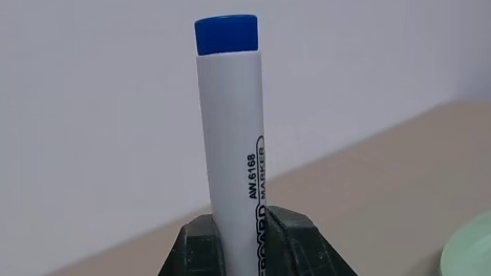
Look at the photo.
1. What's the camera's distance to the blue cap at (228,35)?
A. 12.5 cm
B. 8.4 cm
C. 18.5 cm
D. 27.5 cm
B
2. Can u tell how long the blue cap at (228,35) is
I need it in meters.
0.013 m.
